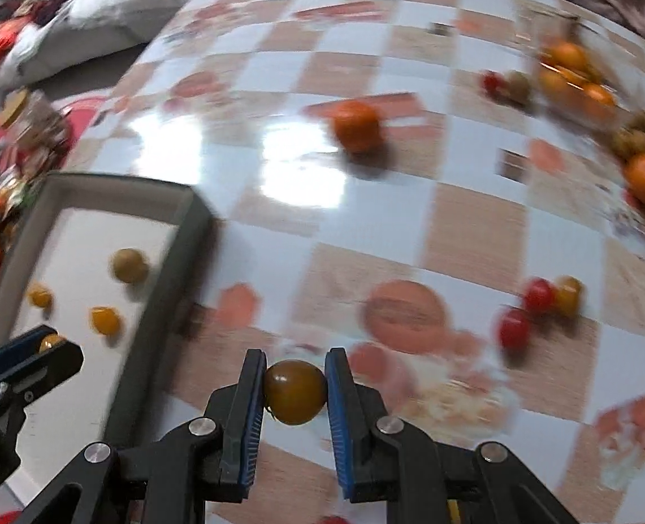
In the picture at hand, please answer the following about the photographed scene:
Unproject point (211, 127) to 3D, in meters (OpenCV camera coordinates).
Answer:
(-0.096, -0.119, 0.278)

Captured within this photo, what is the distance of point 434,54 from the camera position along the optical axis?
26.6cm

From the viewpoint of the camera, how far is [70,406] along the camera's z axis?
20.1 centimetres

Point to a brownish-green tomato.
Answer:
(295, 392)

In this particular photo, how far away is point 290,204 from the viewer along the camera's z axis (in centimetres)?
23.5

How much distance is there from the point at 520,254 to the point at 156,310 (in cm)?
23.1

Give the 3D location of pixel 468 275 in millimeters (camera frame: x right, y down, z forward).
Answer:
(88, 8, 196)

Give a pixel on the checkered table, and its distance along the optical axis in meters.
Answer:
(416, 203), 0.219 meters

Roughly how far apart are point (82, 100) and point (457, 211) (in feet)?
3.25

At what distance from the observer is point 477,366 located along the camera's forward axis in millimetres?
177

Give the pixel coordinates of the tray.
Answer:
(184, 249)

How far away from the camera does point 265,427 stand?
18.6cm

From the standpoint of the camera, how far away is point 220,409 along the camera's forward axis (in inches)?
3.19

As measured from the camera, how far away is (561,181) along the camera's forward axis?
0.20 meters

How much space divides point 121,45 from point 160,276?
163.3 centimetres

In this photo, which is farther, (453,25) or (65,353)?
(453,25)

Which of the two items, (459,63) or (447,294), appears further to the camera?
(459,63)

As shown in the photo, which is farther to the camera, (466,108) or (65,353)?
(466,108)

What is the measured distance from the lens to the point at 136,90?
333mm

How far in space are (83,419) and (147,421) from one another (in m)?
0.06
